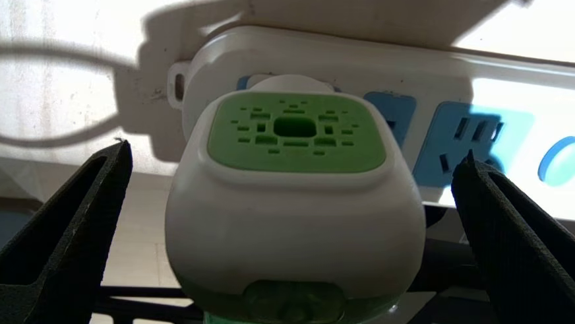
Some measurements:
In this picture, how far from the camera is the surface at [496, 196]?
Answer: 108 millimetres.
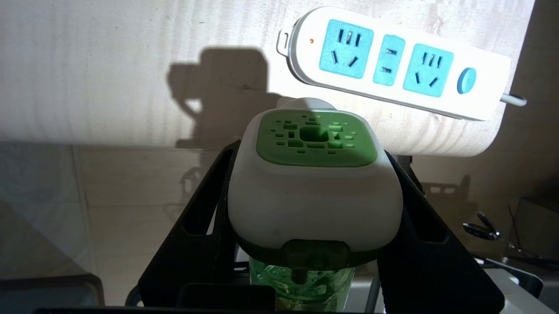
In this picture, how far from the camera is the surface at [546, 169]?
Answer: 1163 millimetres.
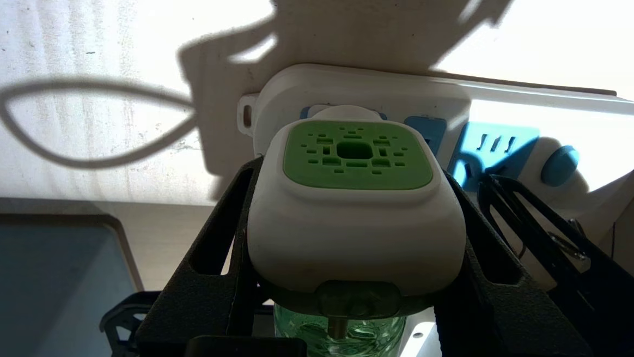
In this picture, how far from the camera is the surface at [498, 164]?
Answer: 154 millimetres.
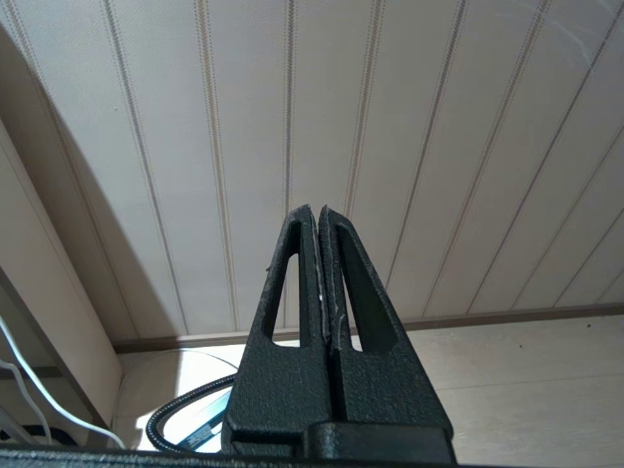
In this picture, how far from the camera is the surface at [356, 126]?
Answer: 782 millimetres.
